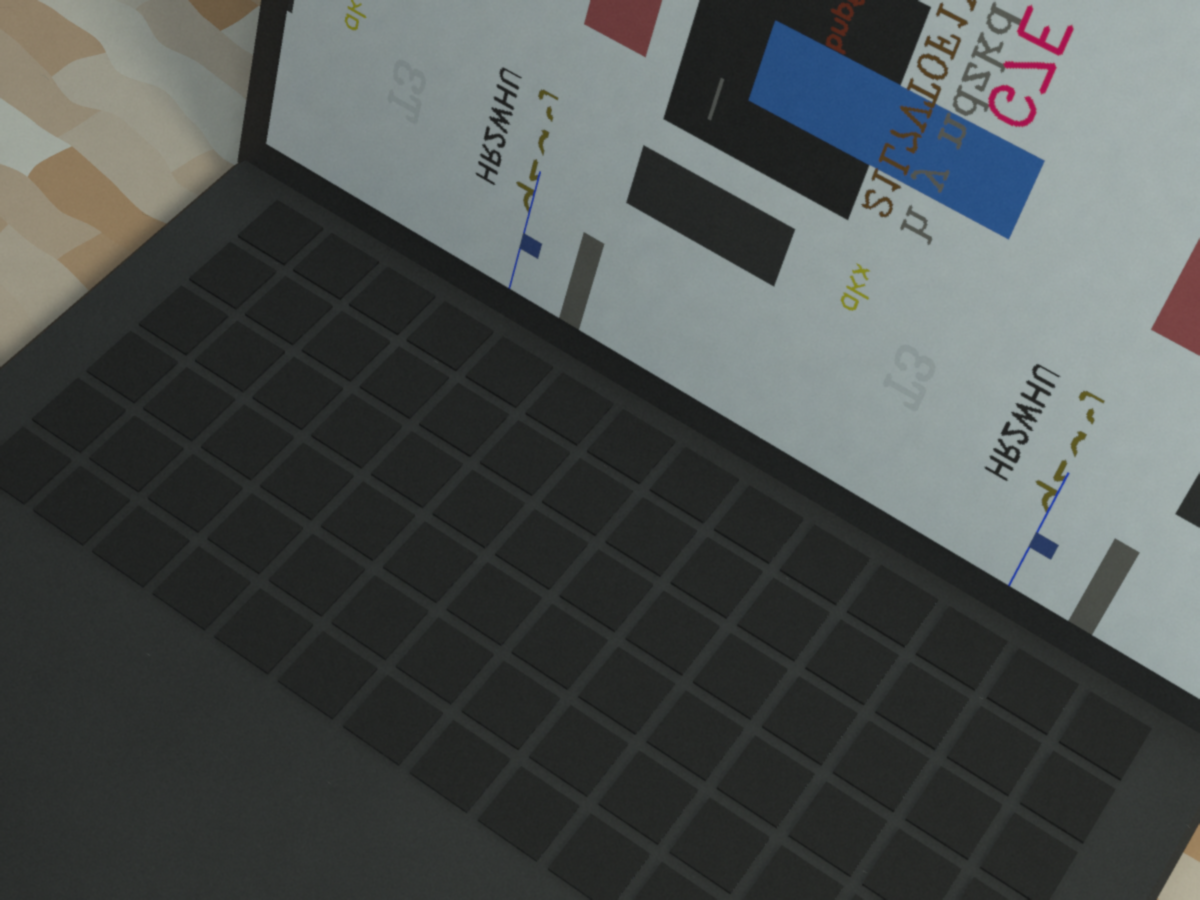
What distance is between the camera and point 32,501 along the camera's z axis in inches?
18.29

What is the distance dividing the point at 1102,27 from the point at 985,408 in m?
0.093

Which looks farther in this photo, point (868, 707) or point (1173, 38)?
point (868, 707)

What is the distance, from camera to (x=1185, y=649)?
1.443 ft

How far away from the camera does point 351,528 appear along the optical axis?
1.524 feet

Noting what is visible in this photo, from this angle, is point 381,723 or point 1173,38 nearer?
point 1173,38

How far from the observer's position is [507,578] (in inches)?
18.09

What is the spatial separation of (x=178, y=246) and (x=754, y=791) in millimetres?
211

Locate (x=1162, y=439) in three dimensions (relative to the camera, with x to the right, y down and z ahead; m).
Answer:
(0.122, -0.002, 0.419)

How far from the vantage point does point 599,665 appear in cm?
44.9

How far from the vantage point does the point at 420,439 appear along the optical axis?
481 millimetres

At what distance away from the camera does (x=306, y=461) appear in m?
0.475

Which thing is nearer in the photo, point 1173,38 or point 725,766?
point 1173,38

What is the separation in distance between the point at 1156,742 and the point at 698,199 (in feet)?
0.540

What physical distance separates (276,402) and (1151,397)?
21.1 centimetres

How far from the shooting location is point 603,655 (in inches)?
17.73

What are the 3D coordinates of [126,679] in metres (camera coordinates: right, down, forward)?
(-0.107, 0.052, 0.439)

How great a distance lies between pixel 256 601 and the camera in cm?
45.2

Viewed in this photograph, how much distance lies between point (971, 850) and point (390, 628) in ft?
0.461

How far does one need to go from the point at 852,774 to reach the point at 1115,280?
12.4cm

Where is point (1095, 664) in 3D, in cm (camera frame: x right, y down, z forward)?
(11.7, 5.0, 45.6)
